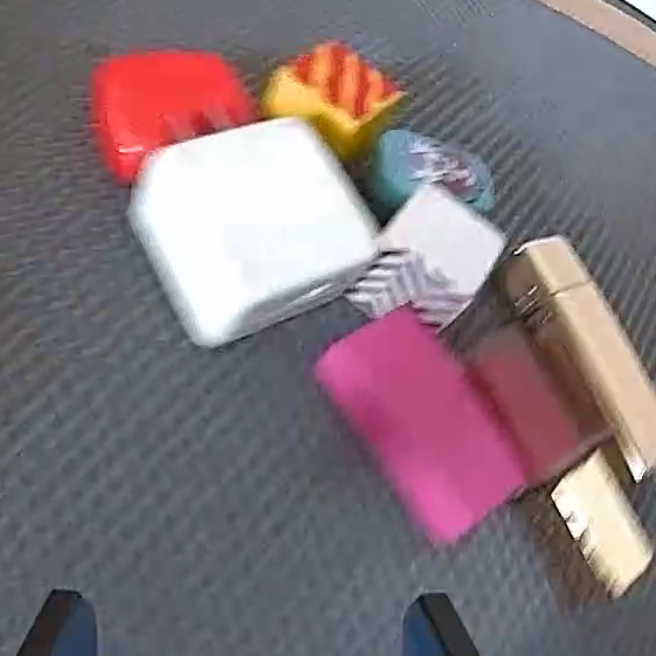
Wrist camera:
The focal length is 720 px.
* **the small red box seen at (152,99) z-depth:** 21 centimeters
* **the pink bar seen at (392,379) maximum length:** 6 centimeters
